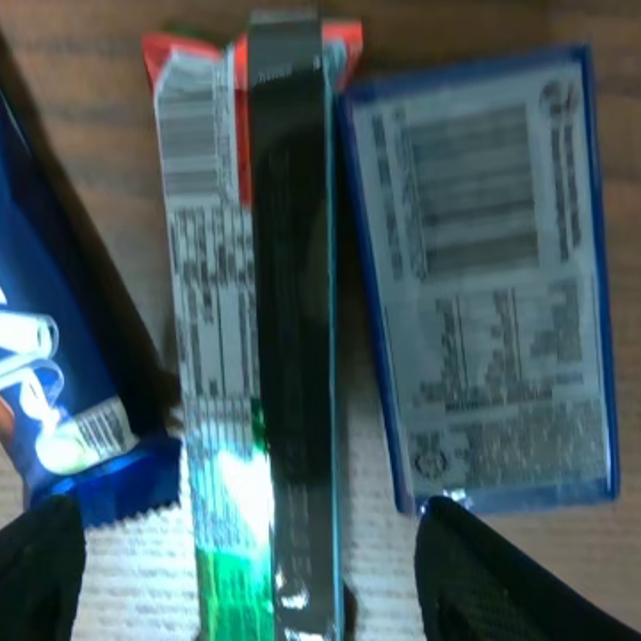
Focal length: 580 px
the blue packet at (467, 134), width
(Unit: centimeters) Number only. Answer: 3.8
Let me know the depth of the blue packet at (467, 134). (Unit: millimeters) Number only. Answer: 90
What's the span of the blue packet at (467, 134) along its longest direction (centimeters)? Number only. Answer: 7.5
